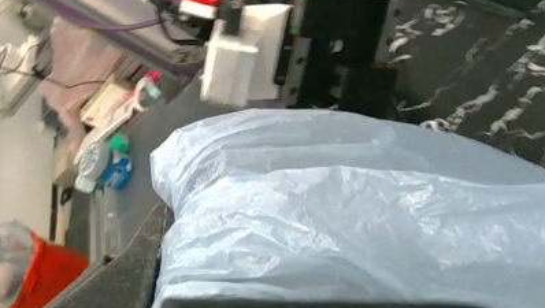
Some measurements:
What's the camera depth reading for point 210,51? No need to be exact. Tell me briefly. Approximately 334 mm.
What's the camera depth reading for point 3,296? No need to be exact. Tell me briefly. Approximately 2030 mm.
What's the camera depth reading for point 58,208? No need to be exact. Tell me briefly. Approximately 2981 mm.
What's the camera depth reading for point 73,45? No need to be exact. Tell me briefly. Approximately 1120 mm.
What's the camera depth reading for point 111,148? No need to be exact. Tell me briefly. Approximately 1014 mm.
